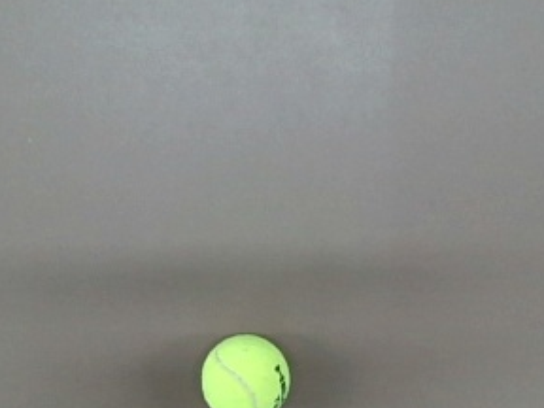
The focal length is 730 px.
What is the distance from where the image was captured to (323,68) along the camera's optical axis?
21.13 inches

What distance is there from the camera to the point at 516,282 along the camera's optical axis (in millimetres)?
561

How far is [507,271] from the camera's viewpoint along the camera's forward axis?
1.835ft

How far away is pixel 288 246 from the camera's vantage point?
55.3cm

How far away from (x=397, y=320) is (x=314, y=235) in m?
0.093

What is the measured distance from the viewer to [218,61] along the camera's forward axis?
1.752ft

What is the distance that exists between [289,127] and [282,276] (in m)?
0.112

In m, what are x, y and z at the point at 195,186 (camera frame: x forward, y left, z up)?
(0.545, 0.057, 0.013)

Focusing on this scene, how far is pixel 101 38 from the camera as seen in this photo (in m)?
0.530

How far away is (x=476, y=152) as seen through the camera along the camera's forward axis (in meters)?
0.547

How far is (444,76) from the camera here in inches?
21.24

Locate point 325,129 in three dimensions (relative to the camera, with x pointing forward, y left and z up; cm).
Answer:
(54.2, -3.9, 5.4)

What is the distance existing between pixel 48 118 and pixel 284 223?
190 millimetres

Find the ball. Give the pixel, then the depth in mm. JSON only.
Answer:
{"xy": [246, 380], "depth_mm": 503}

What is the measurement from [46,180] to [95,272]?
0.256 ft
